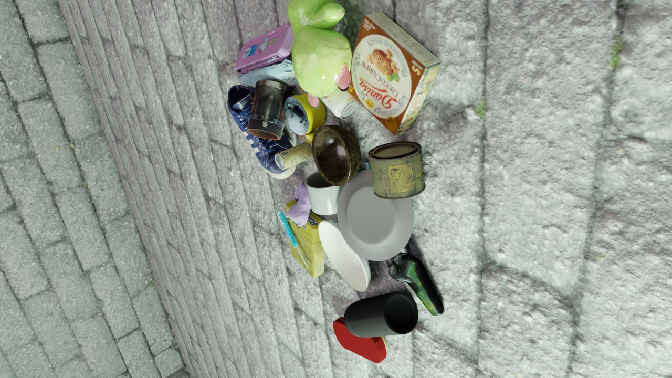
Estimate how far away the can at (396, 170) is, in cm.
82.0
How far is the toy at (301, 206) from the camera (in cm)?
114.1
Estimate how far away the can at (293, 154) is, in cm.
107.3
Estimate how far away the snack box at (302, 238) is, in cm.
121.8
